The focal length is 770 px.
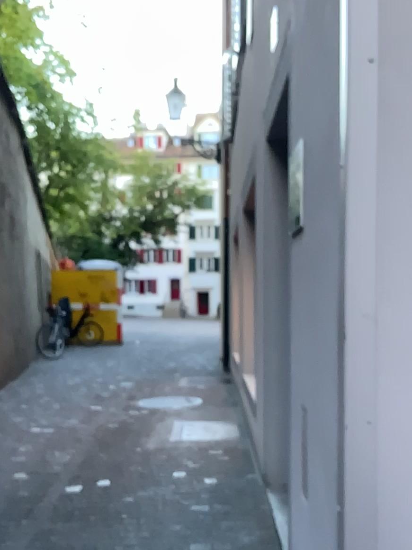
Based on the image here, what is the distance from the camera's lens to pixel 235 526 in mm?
3786

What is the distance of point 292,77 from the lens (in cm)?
242

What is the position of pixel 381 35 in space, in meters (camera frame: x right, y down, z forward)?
(0.40, -0.55, 1.80)

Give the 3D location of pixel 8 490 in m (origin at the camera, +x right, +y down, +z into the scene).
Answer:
(-1.16, 1.27, 4.43)

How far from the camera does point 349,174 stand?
5.86ft

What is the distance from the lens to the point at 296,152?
96.7 inches

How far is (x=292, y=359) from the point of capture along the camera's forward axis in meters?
2.58

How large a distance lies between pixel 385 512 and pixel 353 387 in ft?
0.98

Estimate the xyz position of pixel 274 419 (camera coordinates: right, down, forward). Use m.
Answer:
(0.36, 0.75, 3.93)

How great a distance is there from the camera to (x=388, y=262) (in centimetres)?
179

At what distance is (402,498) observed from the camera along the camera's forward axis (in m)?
1.76

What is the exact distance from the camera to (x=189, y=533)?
12.1ft

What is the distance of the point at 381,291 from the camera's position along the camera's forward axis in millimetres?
1785
